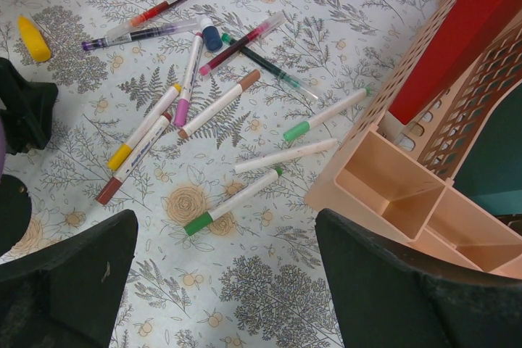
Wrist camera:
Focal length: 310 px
Q1. Is the gripper going to be short of the yellow bottle even after moving 20 centimeters in the direction it points? Yes or no?
A1. yes

Q2. how far left-right is the yellow bottle relative to the hand
(in centimeters) No need to be exact.
A2. 22 to the left

